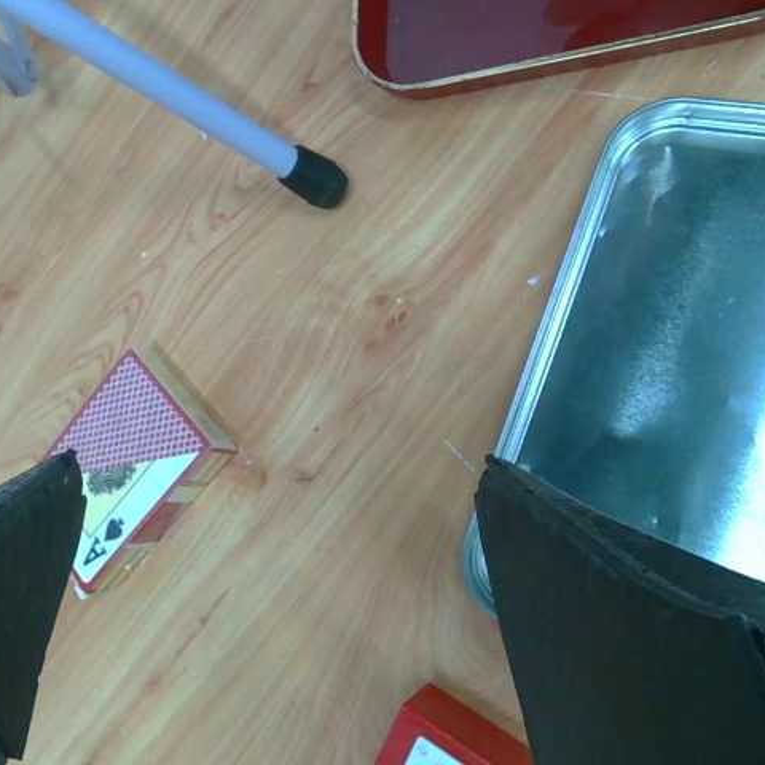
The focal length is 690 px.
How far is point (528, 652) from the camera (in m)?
0.118
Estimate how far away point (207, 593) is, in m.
0.294
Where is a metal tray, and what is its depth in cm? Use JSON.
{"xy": [730, 407], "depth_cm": 21.6}
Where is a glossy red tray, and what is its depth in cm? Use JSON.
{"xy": [434, 47], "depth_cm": 28.0}
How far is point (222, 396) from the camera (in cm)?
30.6
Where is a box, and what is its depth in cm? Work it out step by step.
Position in the image: (147, 439)
Edge pixels: (66, 429), (174, 521)
Apparent span = √((174 - 66)² + (521 - 429)²) = 142 px
Actual span ≈ 6.6 cm
Distance from the camera = focal length × actual span / apparent span = 690 × 6.6 / 142 = 32.1 cm
